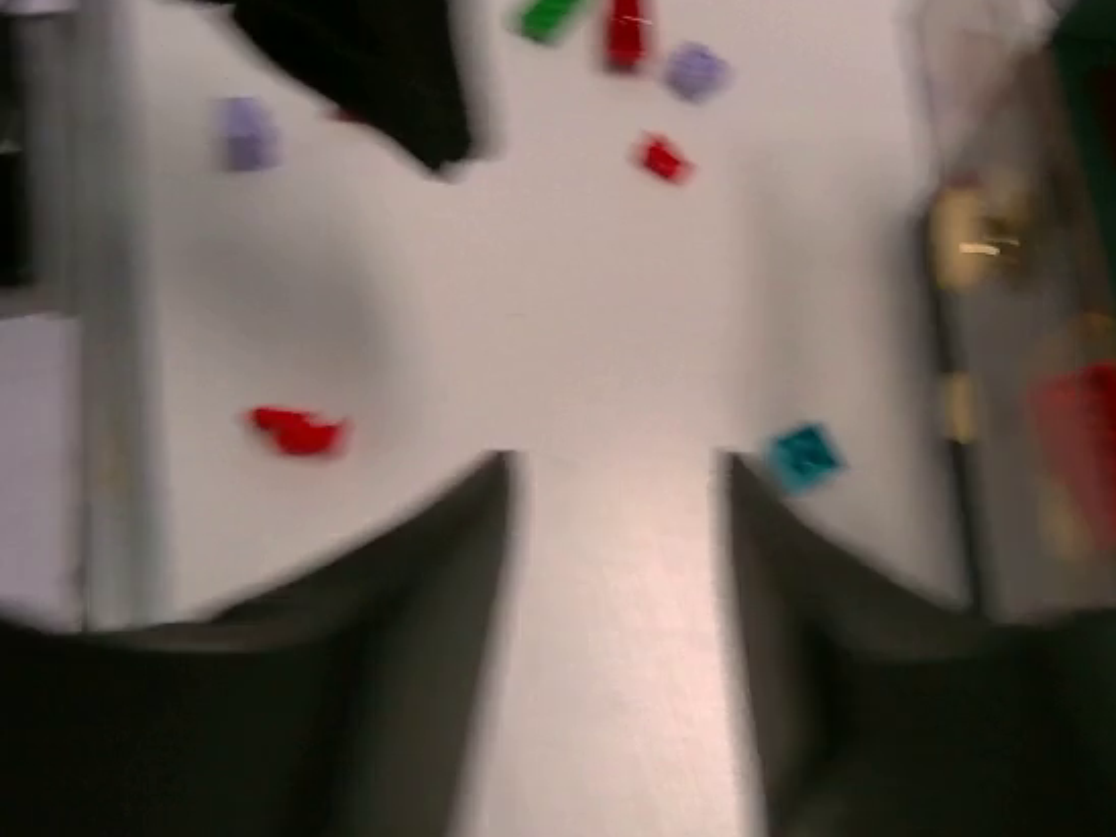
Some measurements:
Q: Ignore everything else; how wide is the lavender lego at (695,74)? (Unit: millimetres) Answer in JSON.
A: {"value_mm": 38}
Q: Where along the depth axis is the lavender lego at (695,74), counting from the camera? (Unit: millimetres) Answer in JSON.
A: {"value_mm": 555}
Q: Say the depth of the red lego at (626,19). (Unit: millimetres) Answer in JSON.
A: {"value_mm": 567}
